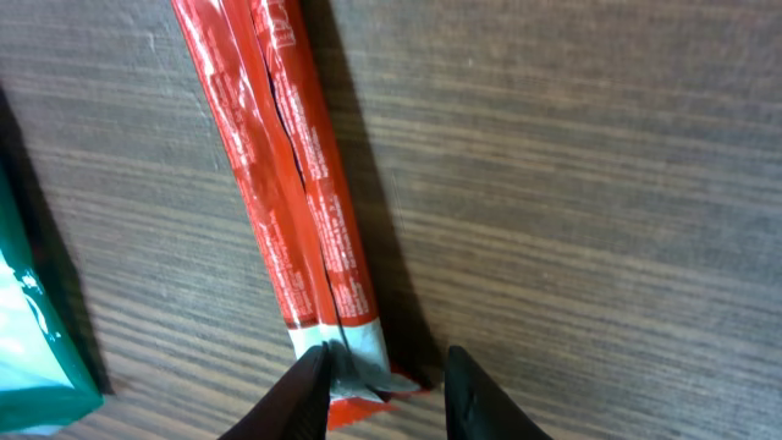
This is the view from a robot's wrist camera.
[request] I'm trying to aim at the red stick packet @ (284,153) — tell me the sideways and up/down shift.
A. 23 millimetres right; 47 millimetres up
B. 23 millimetres right; 47 millimetres down
C. 23 millimetres left; 47 millimetres down
D. 23 millimetres left; 47 millimetres up
[reply] D
[request] I'm trying to aim at the green packet @ (50,395) — tell me the sideways and up/down shift.
A. 116 millimetres right; 40 millimetres up
B. 116 millimetres left; 40 millimetres down
C. 116 millimetres right; 40 millimetres down
D. 116 millimetres left; 40 millimetres up
[reply] B
[request] How much does the wrist need to advance for the fingertips to be even with the green packet @ (50,395)?
A. 25 millimetres
B. 9 millimetres
C. 15 millimetres
[reply] A
[request] Along the gripper's axis, how far is the red stick packet @ (284,153) ahead of the jaws? Measure in millimetres.
[reply] 17 millimetres
